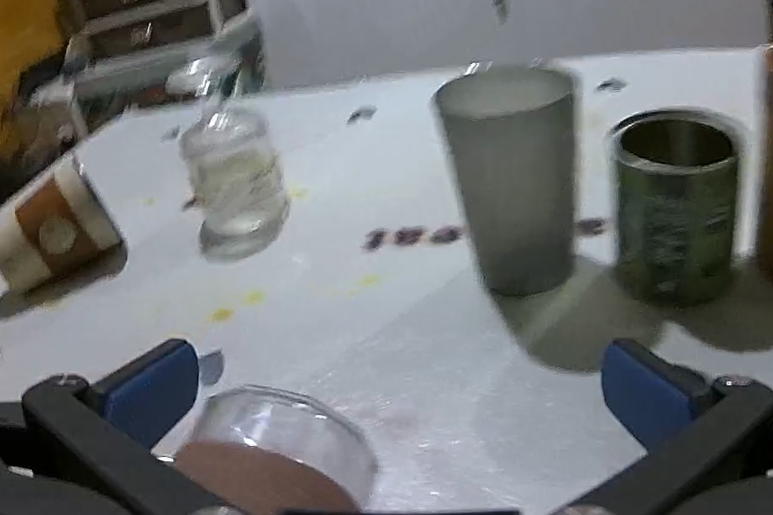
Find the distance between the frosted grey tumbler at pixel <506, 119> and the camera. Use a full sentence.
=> The scene depth at the frosted grey tumbler at pixel <506, 119> is 28.8 centimetres.
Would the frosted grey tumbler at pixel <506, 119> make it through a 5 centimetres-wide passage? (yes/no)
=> No
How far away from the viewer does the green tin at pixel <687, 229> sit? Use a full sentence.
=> In camera coordinates, the green tin at pixel <687, 229> has a depth of 28.2 centimetres.
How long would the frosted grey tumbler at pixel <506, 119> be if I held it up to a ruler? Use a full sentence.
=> The longest visible dimension of the frosted grey tumbler at pixel <506, 119> is 12.8 centimetres.
